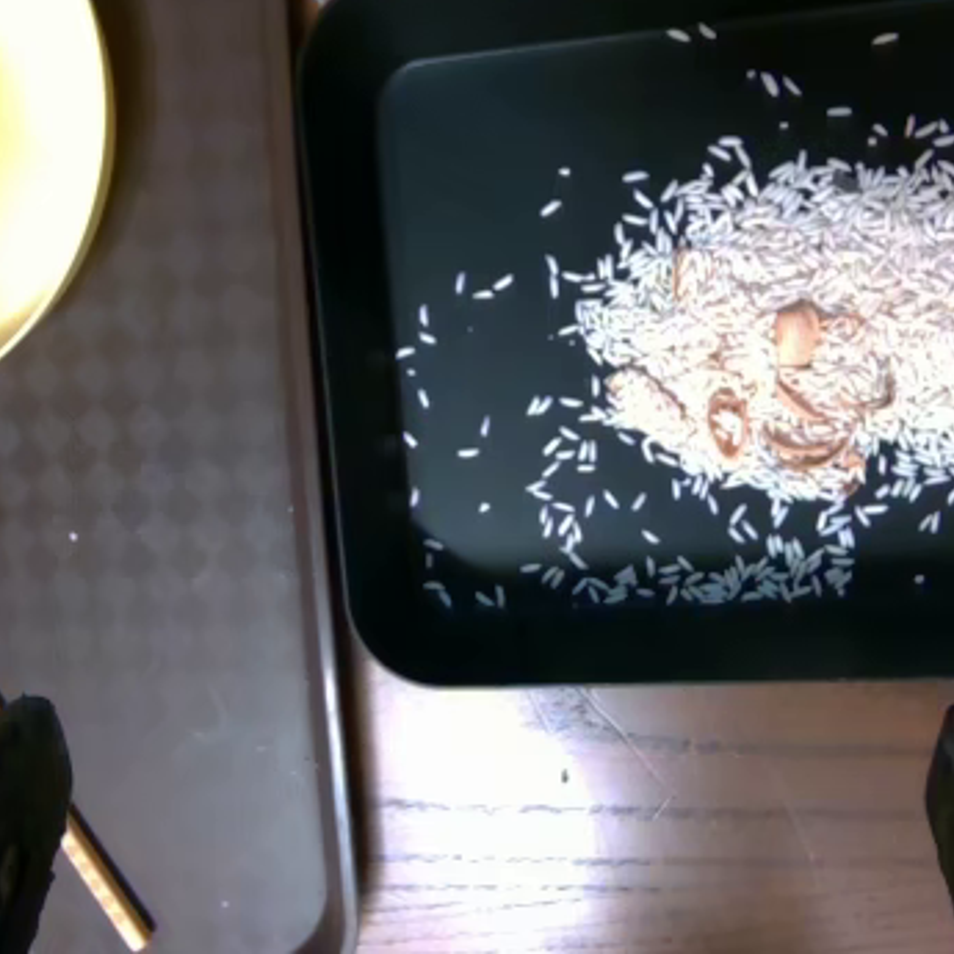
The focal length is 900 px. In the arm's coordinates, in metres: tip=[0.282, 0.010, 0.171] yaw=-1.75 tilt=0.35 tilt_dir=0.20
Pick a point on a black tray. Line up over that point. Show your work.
Black tray: pixel (490, 73)
Spot straight below the gripper: (569, 505)
Error right in the picture ≈ -0.024 m
Error up in the picture ≈ 0.127 m
Picture right, in the arm's axes = (cos(yaw), sin(yaw)) = (cos(-1.75), sin(-1.75)) = (-0.178, -0.984)
Picture up, in the arm's axes = (-sin(yaw), cos(yaw)) = (0.984, -0.178)
Move = error right · picture right + error up · picture up = -0.024 · (-0.178, -0.984) + 0.127 · (0.984, -0.178) = (0.129, 0.001) m
New position = tip + move = (0.282, 0.010) + (0.129, 0.001) = (0.411, 0.011) m
Length of the move = √(0.129² + 0.001²) = 0.129 m
Lined up already (within 0.02 m)? 0.129 ≥ 0.02, so no
